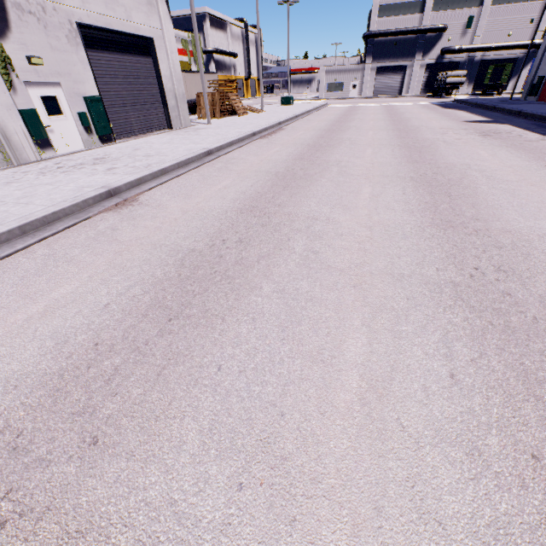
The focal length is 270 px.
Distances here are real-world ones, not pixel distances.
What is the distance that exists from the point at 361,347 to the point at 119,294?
2.99 meters

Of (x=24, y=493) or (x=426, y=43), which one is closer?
(x=24, y=493)

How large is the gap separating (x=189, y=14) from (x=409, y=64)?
4468 cm

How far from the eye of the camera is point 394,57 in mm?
47062

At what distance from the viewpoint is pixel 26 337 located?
2.95 meters

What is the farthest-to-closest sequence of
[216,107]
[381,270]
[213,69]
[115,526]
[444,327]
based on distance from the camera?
[213,69]
[216,107]
[381,270]
[444,327]
[115,526]

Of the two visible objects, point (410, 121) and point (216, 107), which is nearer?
point (410, 121)

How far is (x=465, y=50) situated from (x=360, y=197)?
57.3 metres

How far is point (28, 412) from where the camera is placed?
224cm

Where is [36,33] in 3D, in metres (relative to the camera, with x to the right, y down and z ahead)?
(-8.74, -8.83, 10.08)

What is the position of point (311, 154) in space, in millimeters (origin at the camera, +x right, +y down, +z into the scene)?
(1465, -4460, 10305)

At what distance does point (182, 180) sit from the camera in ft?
26.2

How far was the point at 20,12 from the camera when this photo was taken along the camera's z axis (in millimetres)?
9570

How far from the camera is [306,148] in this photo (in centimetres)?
1134

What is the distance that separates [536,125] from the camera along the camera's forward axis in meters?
14.2

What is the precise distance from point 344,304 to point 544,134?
1562 centimetres

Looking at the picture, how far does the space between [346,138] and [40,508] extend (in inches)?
582

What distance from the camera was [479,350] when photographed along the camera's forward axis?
2580mm

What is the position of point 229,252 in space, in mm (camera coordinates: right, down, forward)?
(-684, -332, 4332)

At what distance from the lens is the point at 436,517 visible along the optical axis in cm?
160

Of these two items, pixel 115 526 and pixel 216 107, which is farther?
pixel 216 107

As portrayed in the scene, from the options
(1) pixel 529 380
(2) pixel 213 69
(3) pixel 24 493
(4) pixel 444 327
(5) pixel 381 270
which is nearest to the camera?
(3) pixel 24 493

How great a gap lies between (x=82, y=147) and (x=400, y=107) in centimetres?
3010
